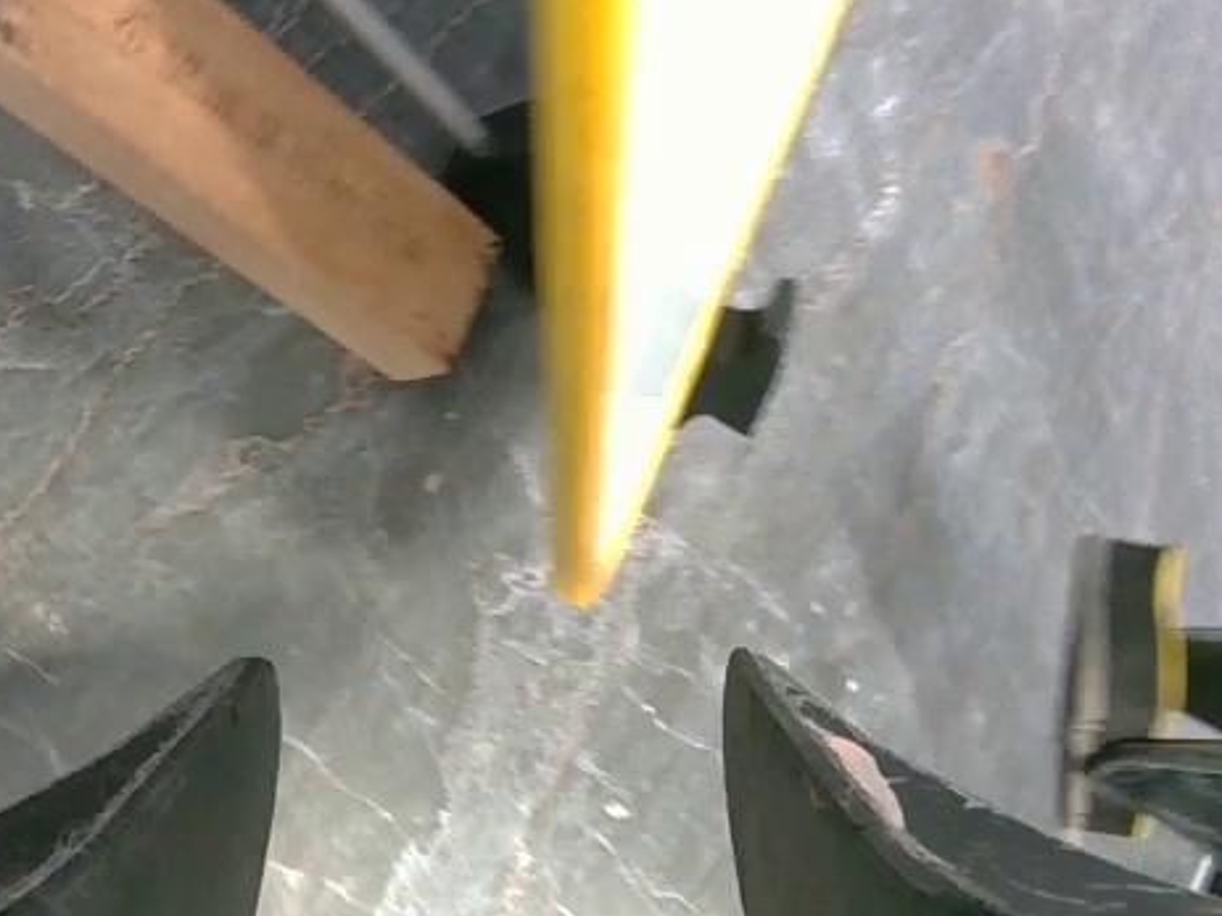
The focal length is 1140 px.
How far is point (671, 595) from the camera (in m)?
0.227
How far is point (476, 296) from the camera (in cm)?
17.6
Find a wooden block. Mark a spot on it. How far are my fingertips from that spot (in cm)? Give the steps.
Where the fingertips would meet: pixel (495, 684), depth ≈ 14.9 cm
Wooden block: pixel (117, 56), depth ≈ 14.1 cm
Ahead = object depth − fingertip depth = 14.1 − 14.9 = -0.8 cm
Right of the fingertips ≈ -4.7 cm
Down from the fingertips ≈ -7.9 cm
Distance = √(ahead² + right² + down²) = √((-0.8)² + (-4.7)² + (-7.9)²) = 9.2 cm
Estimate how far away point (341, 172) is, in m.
0.161
